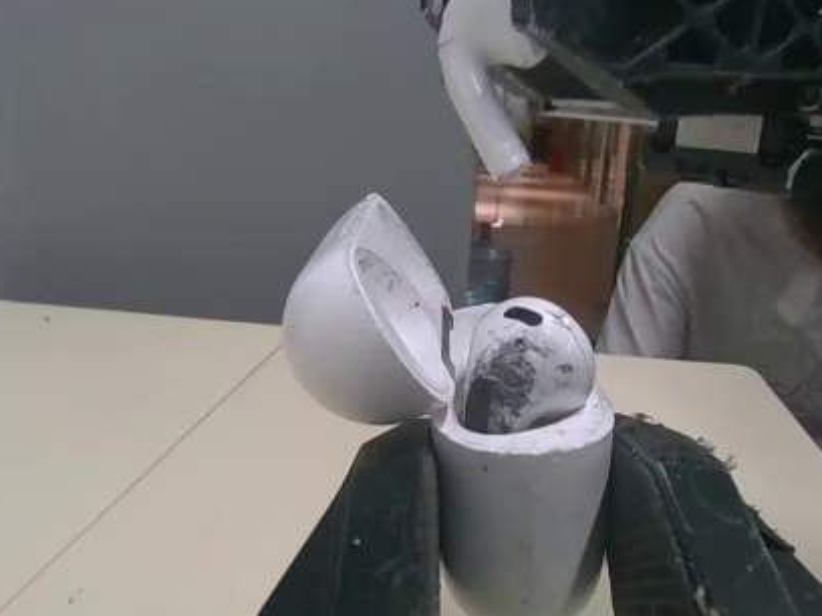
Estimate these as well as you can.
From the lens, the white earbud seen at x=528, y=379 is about 0.08m away.
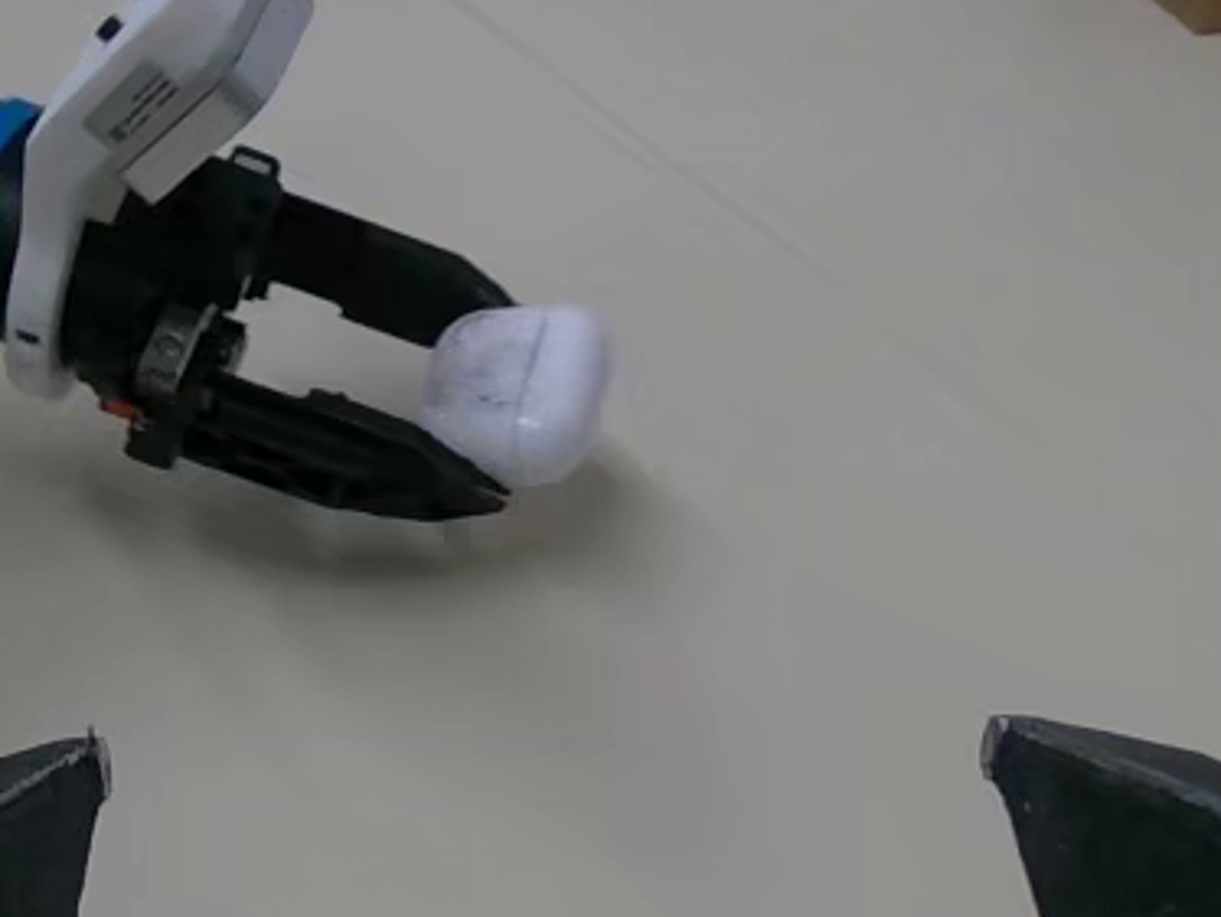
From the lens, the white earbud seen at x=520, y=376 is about 0.30m away.
